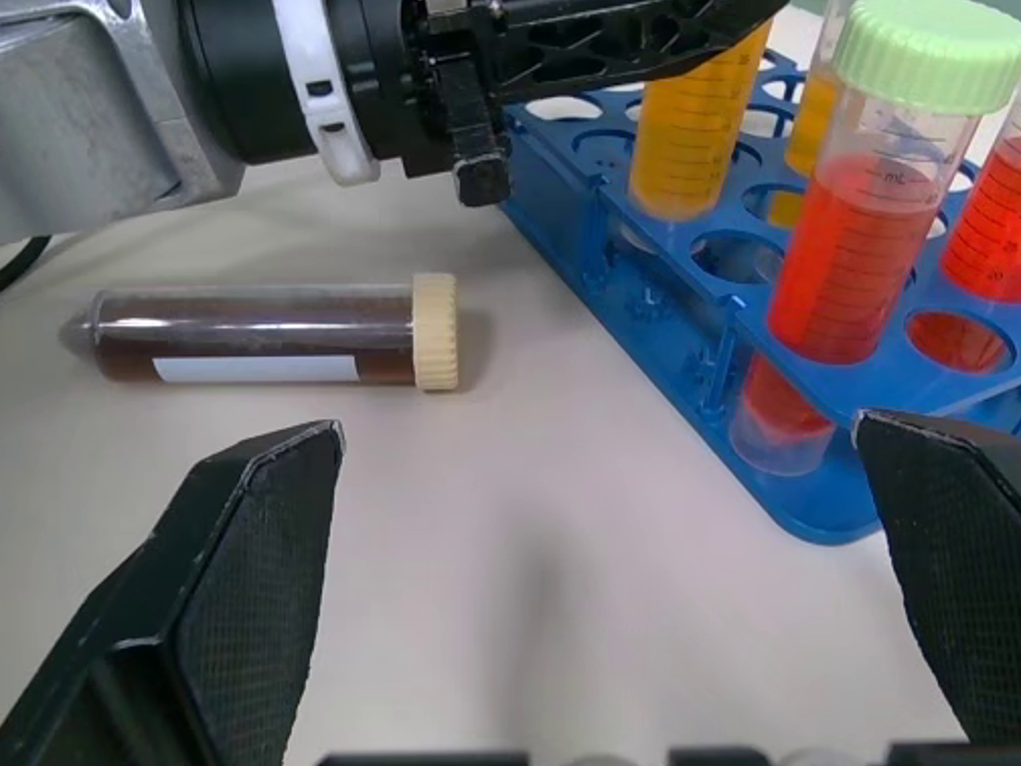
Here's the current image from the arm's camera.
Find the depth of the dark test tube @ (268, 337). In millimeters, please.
Around 218 millimeters.
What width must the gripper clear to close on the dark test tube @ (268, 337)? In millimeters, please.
The dark test tube @ (268, 337): about 28 millimeters.
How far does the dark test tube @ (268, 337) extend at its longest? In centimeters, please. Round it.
I'd put the dark test tube @ (268, 337) at 10 centimeters.
